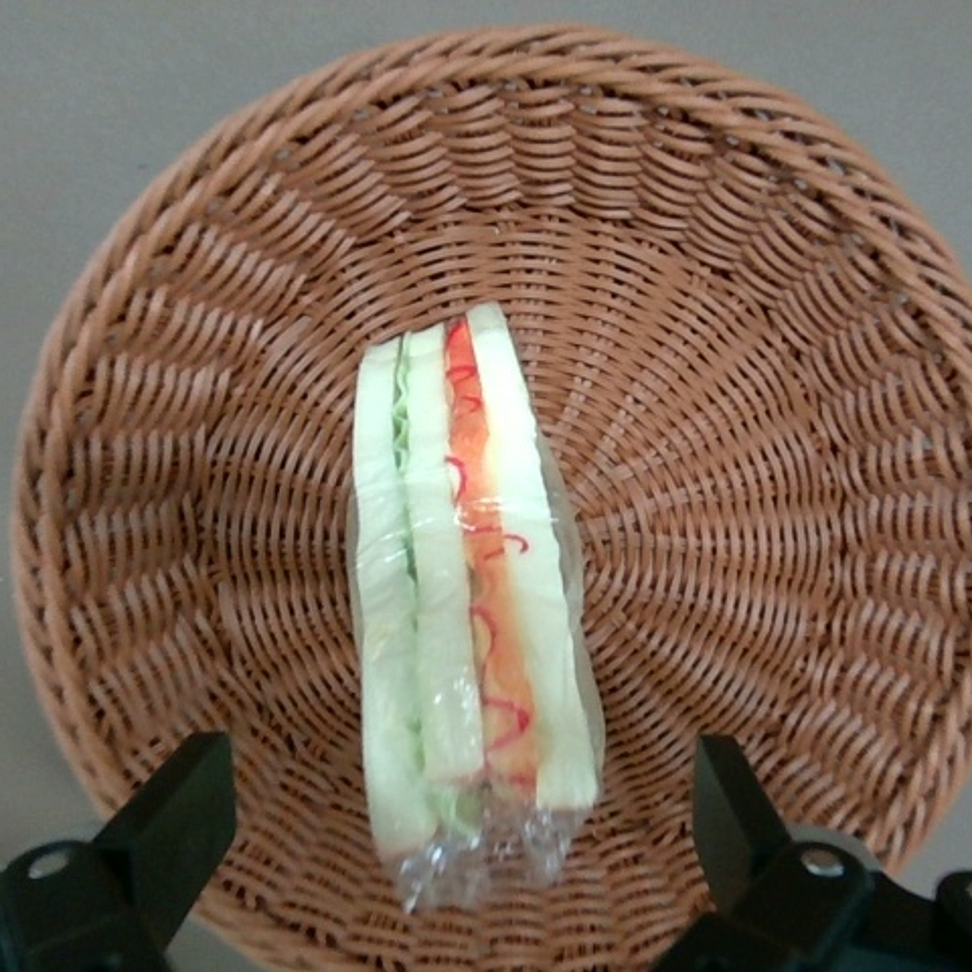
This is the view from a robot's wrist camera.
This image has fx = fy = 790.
If you stood in front of the camera looking at it, would the basket located at <827, 406> be on your left? Return JSON.
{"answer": "yes"}

Which side should I shove the basket located at <827, 406> from, right or left, so it slides out of the frame across the more distant side edge? Return JSON.
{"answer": "right"}

